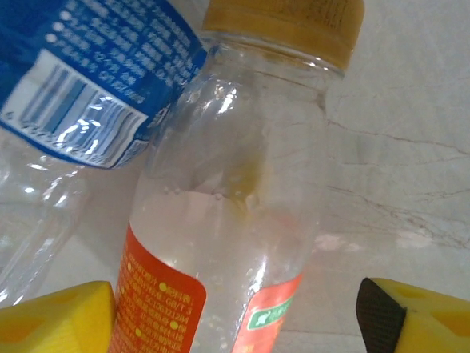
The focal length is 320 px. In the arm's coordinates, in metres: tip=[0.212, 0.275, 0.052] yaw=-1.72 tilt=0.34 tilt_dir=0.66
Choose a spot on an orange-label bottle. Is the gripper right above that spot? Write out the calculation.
Orange-label bottle: at (219, 248)
Spot straight below the gripper: (236, 295)
Offset right in the image: about -0.002 m
Offset up in the image: about 0.019 m
Image right, in the arm's axes = (cos(yaw), sin(yaw)) = (cos(-1.72), sin(-1.72)) = (-0.149, -0.989)
Image up, in the arm's axes = (-sin(yaw), cos(yaw)) = (0.989, -0.149)
Move = offset right * image right + offset up * image up = -0.002 * (-0.149, -0.989) + 0.019 * (0.989, -0.149) = (0.019, -0.001) m
New position = tip + move = (0.212, 0.275) + (0.019, -0.001) = (0.231, 0.274) m
Distance to move = sqrt(0.019^2 + (-0.001)^2) = 0.019 m
Lined up (within 0.02 m)? 0.019 < 0.02, so yes
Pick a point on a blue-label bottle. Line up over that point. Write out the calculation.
Blue-label bottle: at (83, 72)
Spot straight below the gripper: (236, 295)
Offset right in the image: about -0.030 m
Offset up in the image: about 0.062 m
Image right, in the arm's axes = (cos(yaw), sin(yaw)) = (cos(-1.72), sin(-1.72)) = (-0.149, -0.989)
Image up, in the arm's axes = (-sin(yaw), cos(yaw)) = (0.989, -0.149)
Move = offset right * image right + offset up * image up = -0.030 * (-0.149, -0.989) + 0.062 * (0.989, -0.149) = (0.066, 0.020) m
New position = tip + move = (0.212, 0.275) + (0.066, 0.020) = (0.278, 0.295) m
Distance to move = sqrt(0.066^2 + 0.020^2) = 0.069 m
Lined up to begin with (within 0.02 m)? 0.069 >= 0.02, so no
